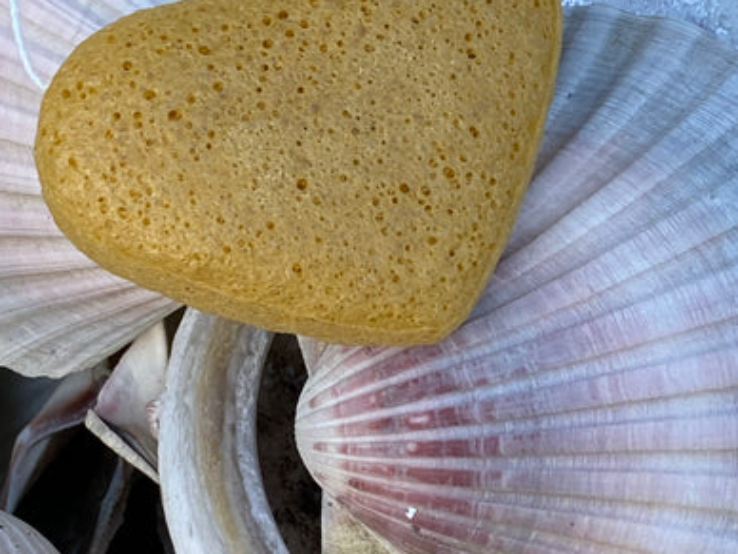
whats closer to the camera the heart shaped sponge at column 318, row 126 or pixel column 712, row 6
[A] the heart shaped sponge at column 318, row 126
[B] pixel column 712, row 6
[A]
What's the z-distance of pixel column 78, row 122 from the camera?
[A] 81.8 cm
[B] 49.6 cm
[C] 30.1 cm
[C]
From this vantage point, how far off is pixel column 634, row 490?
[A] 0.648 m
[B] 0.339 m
[B]
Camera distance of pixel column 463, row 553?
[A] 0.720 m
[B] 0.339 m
[B]
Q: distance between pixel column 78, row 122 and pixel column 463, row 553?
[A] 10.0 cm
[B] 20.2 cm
[A]
